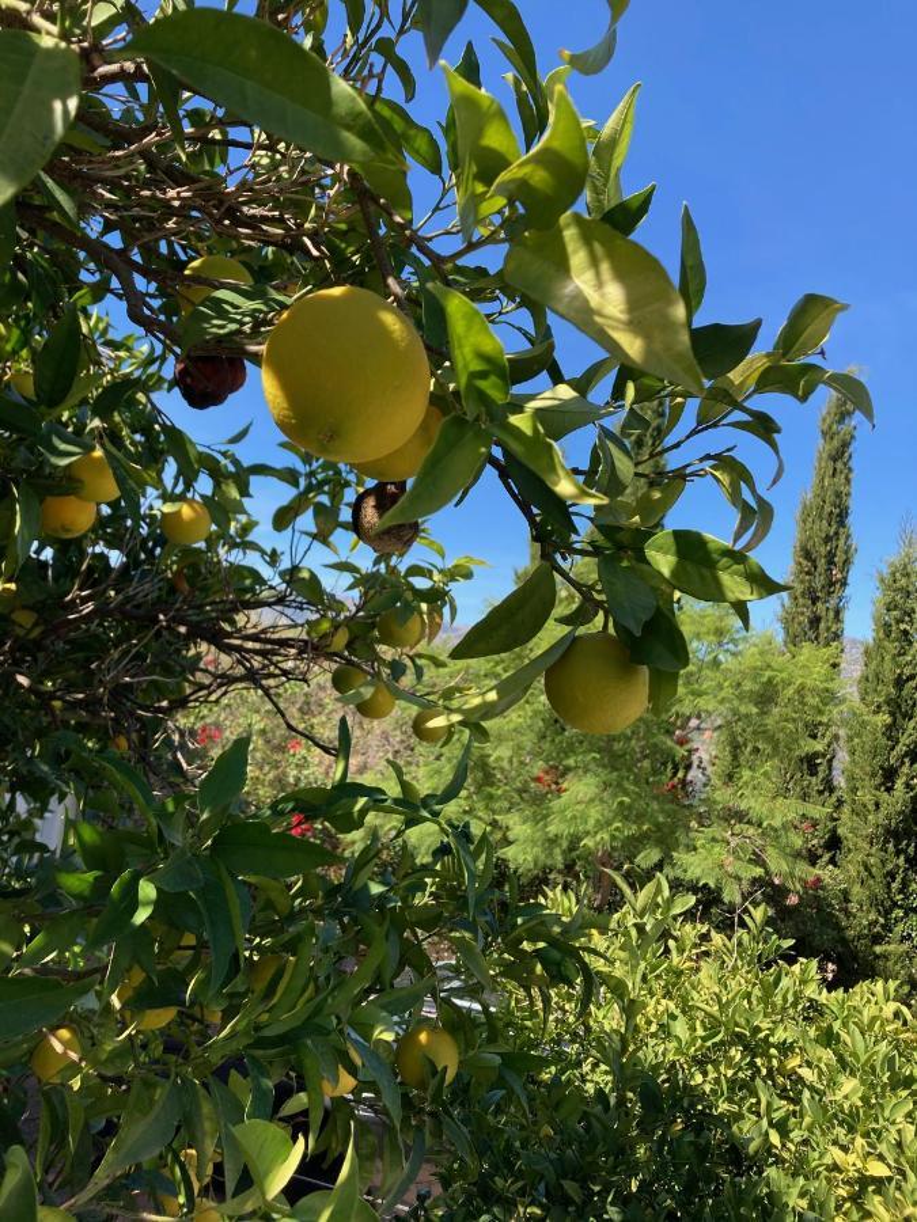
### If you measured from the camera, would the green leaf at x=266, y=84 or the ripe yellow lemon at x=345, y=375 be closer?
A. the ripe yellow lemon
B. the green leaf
B

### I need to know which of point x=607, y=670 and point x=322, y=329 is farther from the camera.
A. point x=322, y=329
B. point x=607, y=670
B

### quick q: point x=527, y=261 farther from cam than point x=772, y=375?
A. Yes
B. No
B

